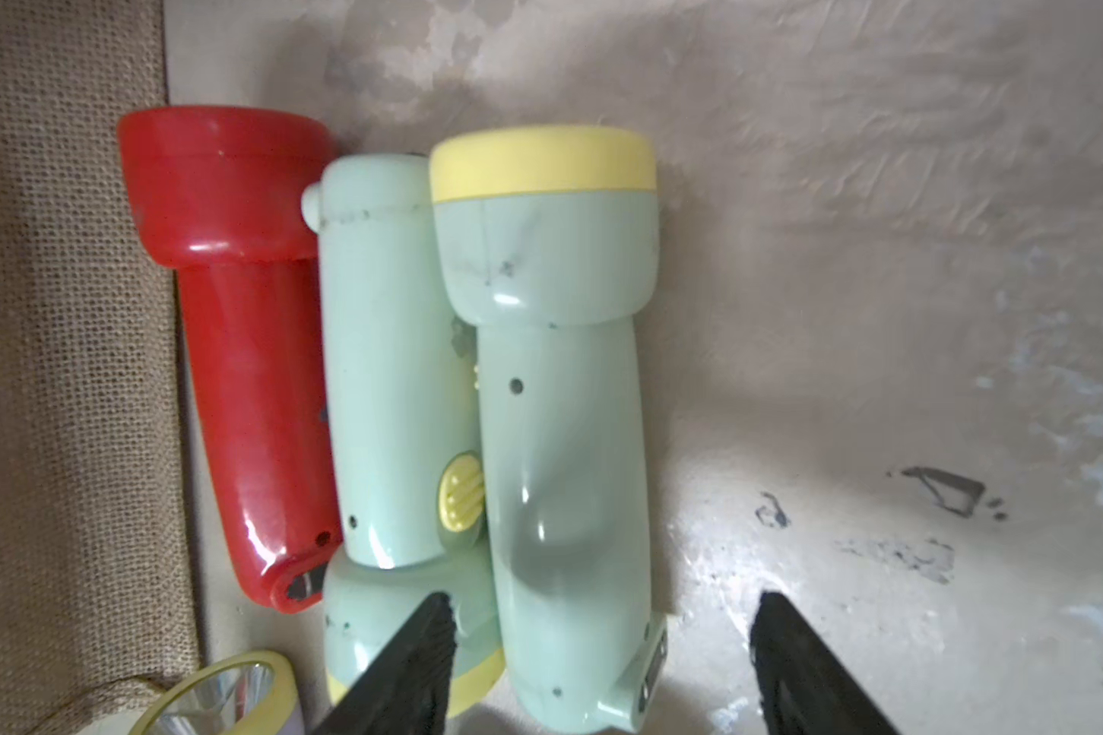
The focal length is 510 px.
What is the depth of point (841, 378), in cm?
11.7
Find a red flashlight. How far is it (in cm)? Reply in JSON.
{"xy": [231, 330], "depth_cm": 12.6}
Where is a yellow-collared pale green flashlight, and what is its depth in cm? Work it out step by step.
Pixel: (565, 440)
Edges: (541, 126), (570, 734)
Apparent span = √((570 − 541)² + (734 − 126)²) = 609 px
Real span ≈ 11.9 cm
Distance from the camera = focal length × real span / apparent span = 510 × 11.9 / 609 = 10.0 cm
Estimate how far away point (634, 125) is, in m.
0.123
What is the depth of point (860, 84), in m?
0.108
